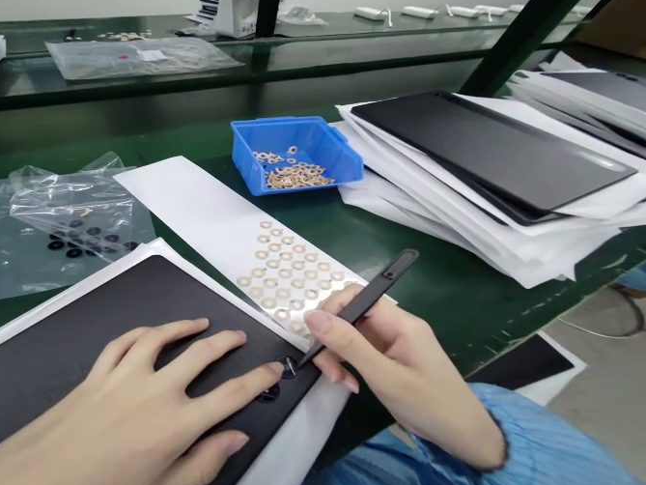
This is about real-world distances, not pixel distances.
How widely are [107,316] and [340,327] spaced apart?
0.144m

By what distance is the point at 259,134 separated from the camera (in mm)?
365

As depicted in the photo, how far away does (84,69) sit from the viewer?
1.602ft

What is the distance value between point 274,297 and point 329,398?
0.103 metres

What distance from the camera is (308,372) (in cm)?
18.8

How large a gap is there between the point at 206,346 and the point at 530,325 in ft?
0.963

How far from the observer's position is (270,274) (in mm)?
279

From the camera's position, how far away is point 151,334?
0.468 ft

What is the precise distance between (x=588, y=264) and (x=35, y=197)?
59.6 centimetres

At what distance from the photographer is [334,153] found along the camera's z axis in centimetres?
37.9

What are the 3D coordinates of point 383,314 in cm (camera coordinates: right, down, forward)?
(3.1, 5.3, 18.8)

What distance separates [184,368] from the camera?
0.138 metres

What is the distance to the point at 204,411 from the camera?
0.436ft

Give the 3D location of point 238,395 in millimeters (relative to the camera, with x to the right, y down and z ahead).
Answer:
(-41, 99, 146)

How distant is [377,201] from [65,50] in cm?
85.3

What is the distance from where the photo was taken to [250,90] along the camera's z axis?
102.5cm

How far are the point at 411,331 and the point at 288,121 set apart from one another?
33.6 cm

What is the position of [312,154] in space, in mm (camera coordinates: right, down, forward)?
(-16, -160, 418)
